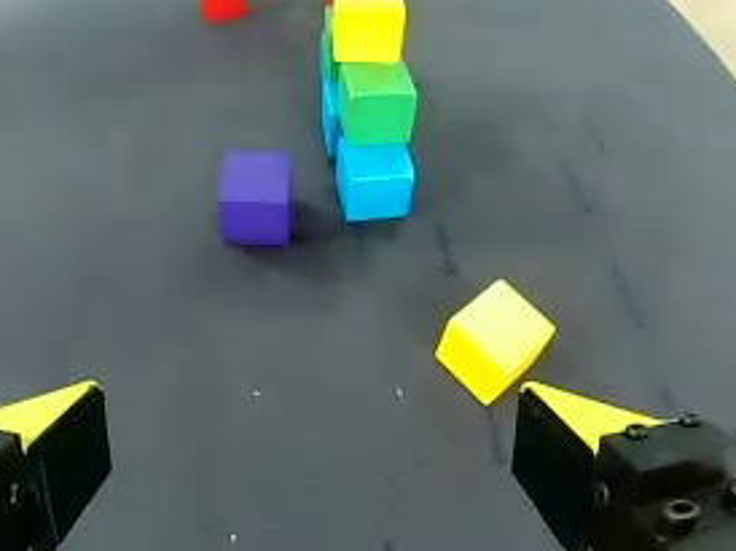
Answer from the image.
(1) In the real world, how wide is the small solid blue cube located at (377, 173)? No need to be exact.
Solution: Approx. 3 centimetres
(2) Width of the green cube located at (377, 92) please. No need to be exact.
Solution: Approx. 3 centimetres
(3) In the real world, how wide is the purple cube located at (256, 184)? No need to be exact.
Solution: Approx. 3 centimetres
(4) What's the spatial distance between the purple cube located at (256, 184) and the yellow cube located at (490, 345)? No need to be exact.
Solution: Approx. 12 centimetres
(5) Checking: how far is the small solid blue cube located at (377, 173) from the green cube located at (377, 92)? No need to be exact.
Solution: Approx. 4 centimetres
